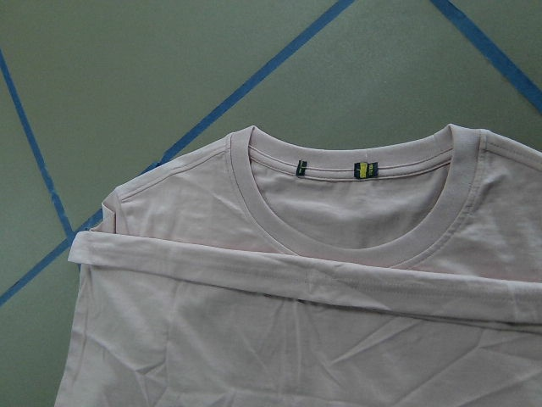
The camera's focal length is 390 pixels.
**Assess if point [77, 64] is at a larger distance from the camera than point [262, 236].**
Yep

**Assess if point [522, 158] is at a larger distance from the camera than point [139, 64].**
Nope

**Assess if point [227, 392] is at a larger distance from the camera than point [493, 196].**
Yep

**Point [529, 153] — depth?**
About 24.9 centimeters

**Between point [139, 64] and point [227, 392], what's the distance?**
About 31.7 centimeters

**Estimate the distance that separates point [77, 64] and point [262, 236].**
About 29.9 centimeters

**Estimate the true distance between point [493, 196] and point [522, 158].**
About 3.0 centimeters

